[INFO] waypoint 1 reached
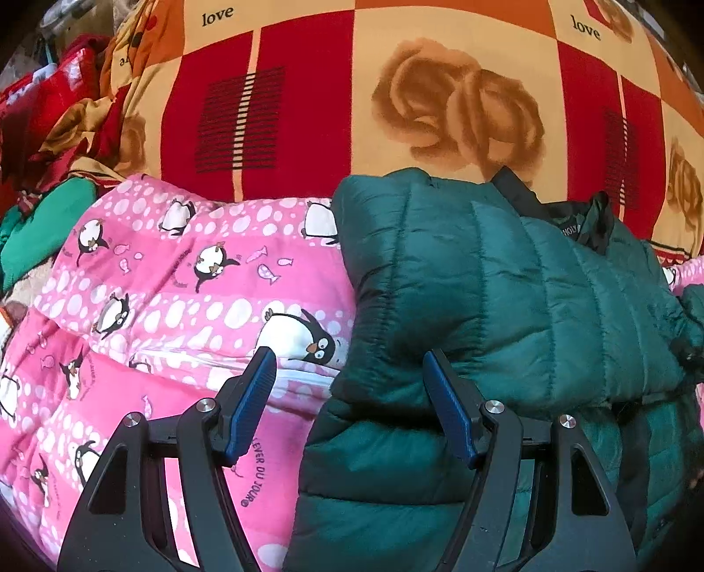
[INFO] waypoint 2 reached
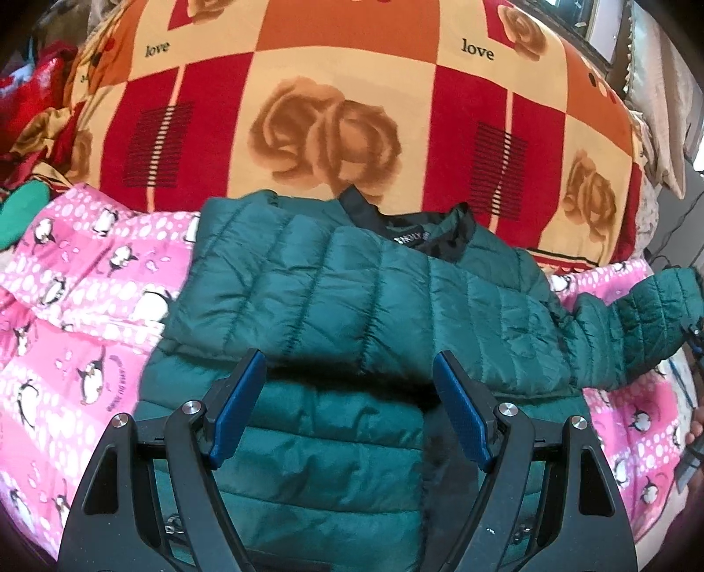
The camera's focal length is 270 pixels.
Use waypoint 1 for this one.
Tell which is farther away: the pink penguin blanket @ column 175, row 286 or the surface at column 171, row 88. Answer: The surface at column 171, row 88.
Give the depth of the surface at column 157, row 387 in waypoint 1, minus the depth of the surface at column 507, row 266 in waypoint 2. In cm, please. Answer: -16.9 cm.
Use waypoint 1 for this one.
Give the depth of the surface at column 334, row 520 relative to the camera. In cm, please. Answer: 8.9 cm.
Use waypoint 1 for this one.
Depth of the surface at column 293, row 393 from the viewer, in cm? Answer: 14.6 cm.
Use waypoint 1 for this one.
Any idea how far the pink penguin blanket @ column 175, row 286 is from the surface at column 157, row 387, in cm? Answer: 9.2 cm.
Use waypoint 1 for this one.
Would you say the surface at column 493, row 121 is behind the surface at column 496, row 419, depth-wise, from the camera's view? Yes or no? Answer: Yes.
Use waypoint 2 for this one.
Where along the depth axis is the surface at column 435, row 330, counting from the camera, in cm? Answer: 20.1 cm.
